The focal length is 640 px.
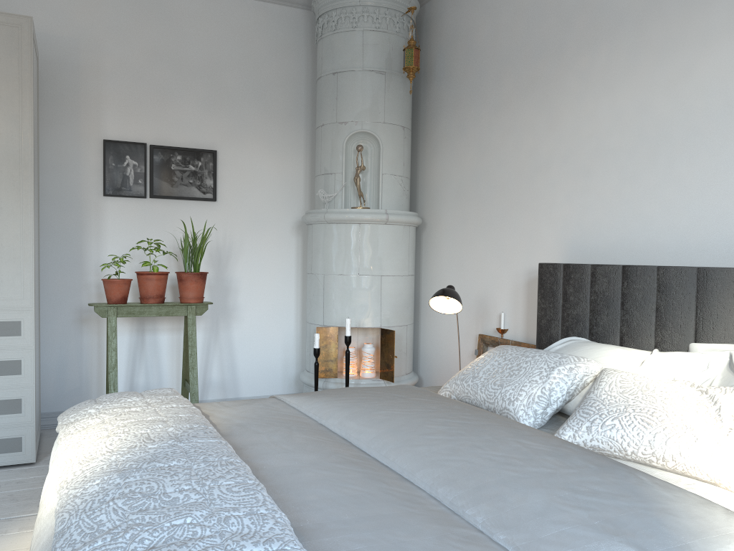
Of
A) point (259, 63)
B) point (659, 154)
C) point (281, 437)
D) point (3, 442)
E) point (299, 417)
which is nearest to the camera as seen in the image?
point (281, 437)

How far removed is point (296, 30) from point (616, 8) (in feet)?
7.57

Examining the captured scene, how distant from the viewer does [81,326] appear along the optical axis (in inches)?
153

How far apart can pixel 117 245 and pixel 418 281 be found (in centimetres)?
196

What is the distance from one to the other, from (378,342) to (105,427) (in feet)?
8.28

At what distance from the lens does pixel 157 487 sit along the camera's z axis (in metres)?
1.24

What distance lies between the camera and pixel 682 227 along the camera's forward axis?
2.46m

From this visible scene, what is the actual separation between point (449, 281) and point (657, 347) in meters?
1.72

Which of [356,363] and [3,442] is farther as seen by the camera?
[356,363]

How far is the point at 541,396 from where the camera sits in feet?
6.57

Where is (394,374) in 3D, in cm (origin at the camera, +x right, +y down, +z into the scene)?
(17, 54, 394)

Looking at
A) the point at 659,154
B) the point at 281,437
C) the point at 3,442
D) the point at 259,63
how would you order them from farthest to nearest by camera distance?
the point at 259,63 → the point at 3,442 → the point at 659,154 → the point at 281,437

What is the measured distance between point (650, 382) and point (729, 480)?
0.38m

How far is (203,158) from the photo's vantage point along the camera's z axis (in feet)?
13.5

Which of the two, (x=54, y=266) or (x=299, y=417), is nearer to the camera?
(x=299, y=417)

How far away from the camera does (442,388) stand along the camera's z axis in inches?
93.2

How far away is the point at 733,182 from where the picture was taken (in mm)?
2272

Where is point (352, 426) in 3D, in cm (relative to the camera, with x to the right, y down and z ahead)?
(-4, 39, 180)

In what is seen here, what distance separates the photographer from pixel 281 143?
435 centimetres

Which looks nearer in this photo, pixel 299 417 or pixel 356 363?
pixel 299 417

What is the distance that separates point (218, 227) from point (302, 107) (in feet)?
3.36

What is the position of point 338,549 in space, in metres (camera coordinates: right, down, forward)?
(-0.05, 0.46, 1.11)

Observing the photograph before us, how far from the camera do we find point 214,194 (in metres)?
4.15
